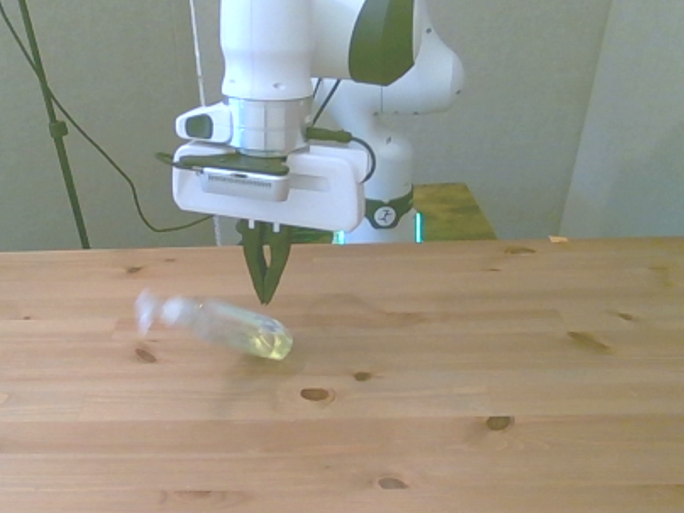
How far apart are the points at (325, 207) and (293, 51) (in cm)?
14.6
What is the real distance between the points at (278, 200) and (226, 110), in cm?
10.1
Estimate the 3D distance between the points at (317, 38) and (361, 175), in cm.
13.8
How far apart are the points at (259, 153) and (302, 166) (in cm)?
4.2
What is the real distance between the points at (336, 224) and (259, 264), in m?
0.10
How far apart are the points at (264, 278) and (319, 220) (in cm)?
9.8
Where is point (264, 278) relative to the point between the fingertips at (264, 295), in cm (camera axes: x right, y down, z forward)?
0.1, -1.8, -2.3
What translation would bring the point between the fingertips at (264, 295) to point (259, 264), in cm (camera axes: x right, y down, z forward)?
-0.5, -3.2, -2.8
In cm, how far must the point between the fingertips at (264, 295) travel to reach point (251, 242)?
6.7
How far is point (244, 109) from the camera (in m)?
0.60
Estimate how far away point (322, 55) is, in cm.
64.4
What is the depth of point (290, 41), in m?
0.58
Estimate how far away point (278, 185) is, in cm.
65.2
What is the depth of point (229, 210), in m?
0.68
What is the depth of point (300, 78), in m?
0.60
